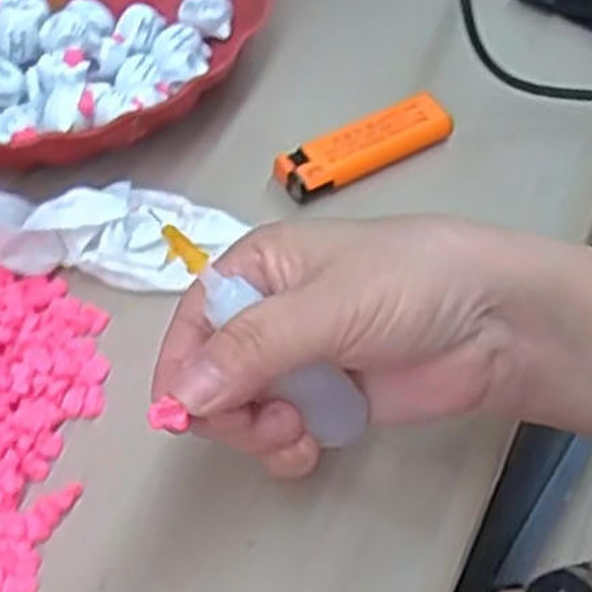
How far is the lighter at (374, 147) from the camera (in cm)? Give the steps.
Endpoints: (279, 184), (447, 111)
True size: about 7.9 cm
Size in pixels = sqrt((447 - 279)^2 + (184 - 111)^2) = 183 px
Focal length: about 960 px
Distance = focal length * true size / size in pixels = 960 * 7.9 / 183 = 41.4 cm
